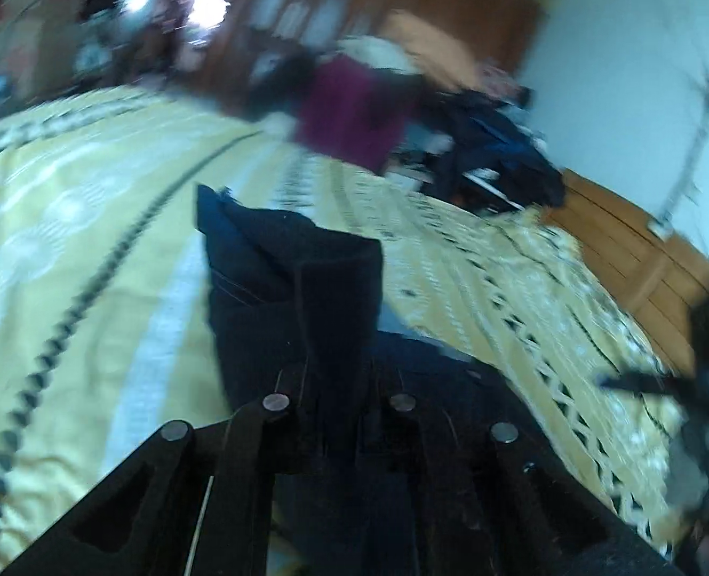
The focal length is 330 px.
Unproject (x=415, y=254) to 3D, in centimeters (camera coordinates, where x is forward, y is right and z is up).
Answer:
(71.3, 13.3, 7.3)

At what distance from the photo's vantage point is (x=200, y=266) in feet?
1.17

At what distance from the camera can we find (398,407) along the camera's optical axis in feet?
0.26

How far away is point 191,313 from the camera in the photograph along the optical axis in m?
0.30

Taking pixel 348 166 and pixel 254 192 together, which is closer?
pixel 254 192

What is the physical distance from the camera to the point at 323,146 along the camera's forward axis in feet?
4.32

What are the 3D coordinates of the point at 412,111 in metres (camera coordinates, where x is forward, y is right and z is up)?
(1.335, 0.271, 0.795)

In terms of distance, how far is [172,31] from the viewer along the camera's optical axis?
130.2 cm

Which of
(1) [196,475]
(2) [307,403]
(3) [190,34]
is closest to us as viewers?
(1) [196,475]

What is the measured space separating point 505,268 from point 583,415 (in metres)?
0.53

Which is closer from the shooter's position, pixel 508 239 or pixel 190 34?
pixel 508 239

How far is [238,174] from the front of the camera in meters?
0.63

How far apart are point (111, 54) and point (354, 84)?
1374 mm

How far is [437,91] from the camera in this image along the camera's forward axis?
1.36 meters

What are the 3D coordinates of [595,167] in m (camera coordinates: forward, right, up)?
(1.165, 1.137, 0.532)

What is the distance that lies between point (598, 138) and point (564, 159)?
0.749ft

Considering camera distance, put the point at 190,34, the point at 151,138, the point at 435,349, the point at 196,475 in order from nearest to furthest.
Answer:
the point at 196,475
the point at 435,349
the point at 151,138
the point at 190,34

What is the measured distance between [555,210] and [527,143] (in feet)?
1.21

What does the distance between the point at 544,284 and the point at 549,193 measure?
2.302 ft

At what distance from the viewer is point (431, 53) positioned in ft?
4.09

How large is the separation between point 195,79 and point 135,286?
1764 millimetres

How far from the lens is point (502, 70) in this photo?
1531mm

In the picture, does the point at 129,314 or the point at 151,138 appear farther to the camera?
the point at 151,138
